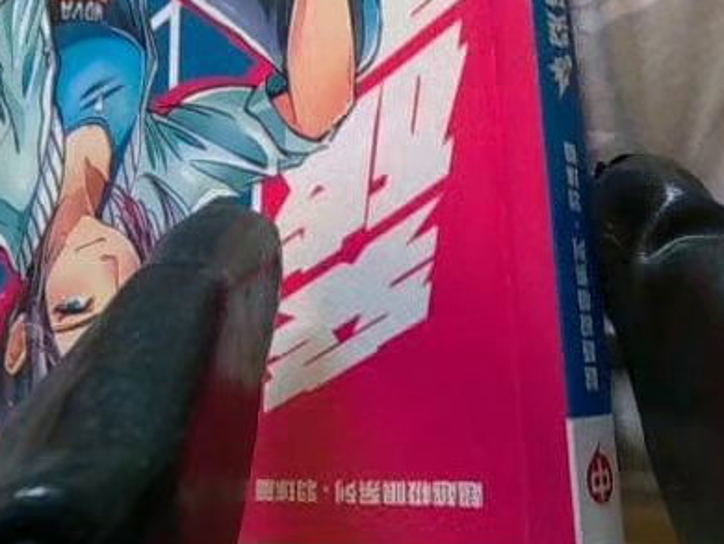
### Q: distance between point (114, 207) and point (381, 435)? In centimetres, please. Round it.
7 centimetres

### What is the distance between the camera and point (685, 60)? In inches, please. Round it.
3 inches

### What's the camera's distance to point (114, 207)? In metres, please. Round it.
0.14 metres

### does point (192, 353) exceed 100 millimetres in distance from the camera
no

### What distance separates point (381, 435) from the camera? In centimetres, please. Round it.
10 centimetres

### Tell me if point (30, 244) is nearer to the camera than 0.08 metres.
no

